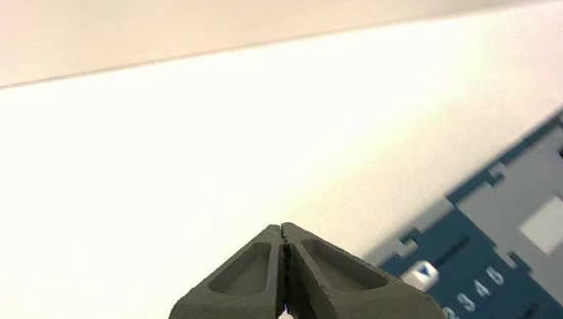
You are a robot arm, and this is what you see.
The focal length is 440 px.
From the point at [19, 302], how far is the point at [64, 213] (millimeters)? Answer in JSON. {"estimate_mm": 81}
What distance separates the point at [64, 213] from the camera (millimeters)? Answer in JSON. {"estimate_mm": 375}
What's the camera's distance to the point at [510, 119] (millimeters)? Answer in JSON. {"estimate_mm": 504}
From this vantage point, how far off is the point at [44, 86] (millimeters)? Answer in JSON. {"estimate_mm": 455}
Say the depth of the point at [19, 302]. (in millimeters) Answer in JSON. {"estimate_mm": 328}
depth from camera for the point at [192, 22]
(in millimeters) Answer in JSON. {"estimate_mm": 465}
What's the camera's distance to the point at [244, 262] (millimeters)? Answer in JSON. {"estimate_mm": 104}
